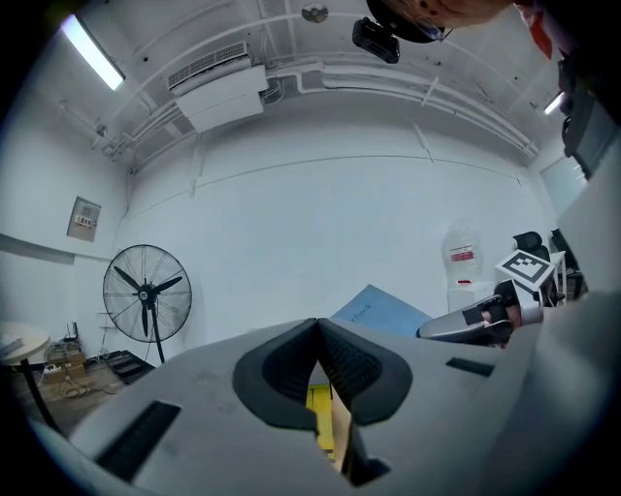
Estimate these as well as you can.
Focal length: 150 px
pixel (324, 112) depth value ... 54 in
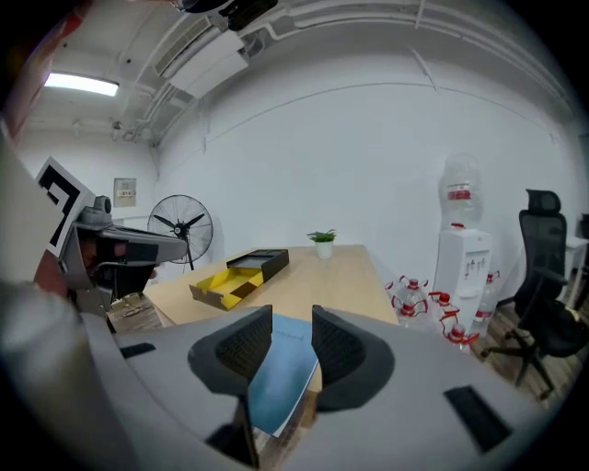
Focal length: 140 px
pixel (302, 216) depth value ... 44 in
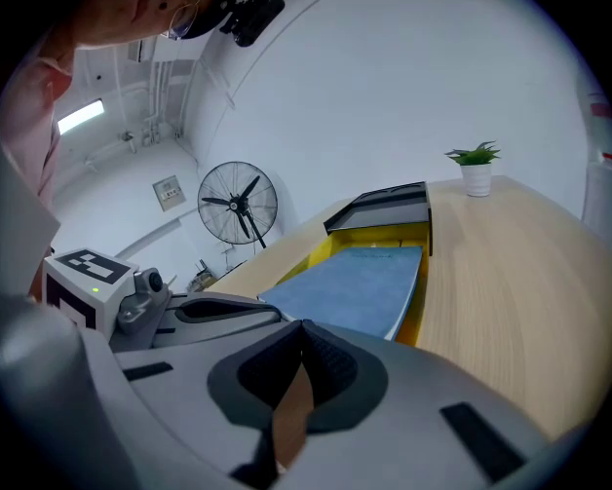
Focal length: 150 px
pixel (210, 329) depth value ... 3 in
